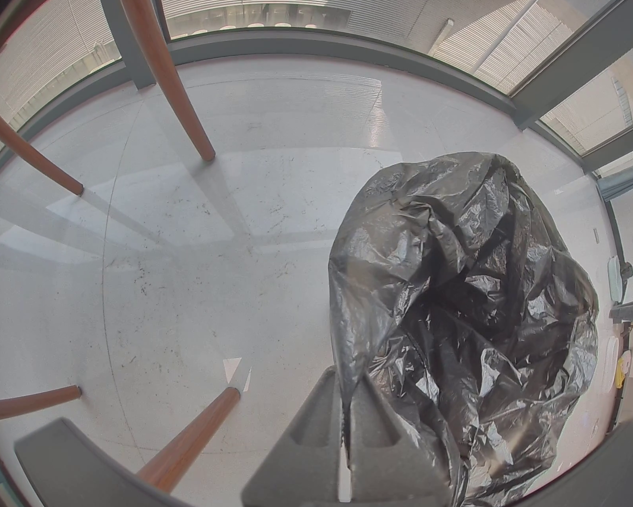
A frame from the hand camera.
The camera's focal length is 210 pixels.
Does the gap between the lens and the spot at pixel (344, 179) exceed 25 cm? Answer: Yep
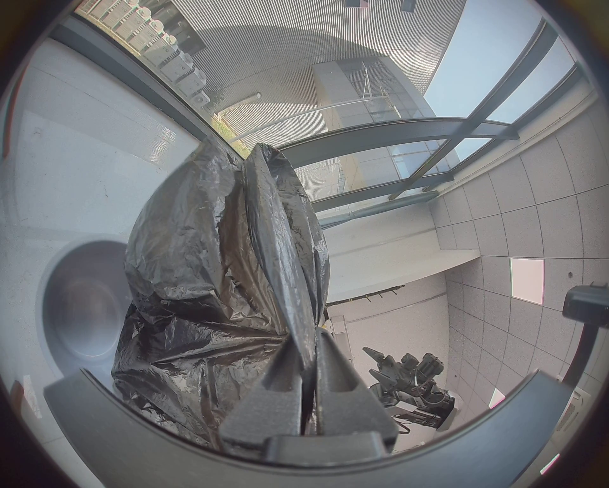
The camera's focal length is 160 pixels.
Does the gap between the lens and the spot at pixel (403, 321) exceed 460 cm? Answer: Nope
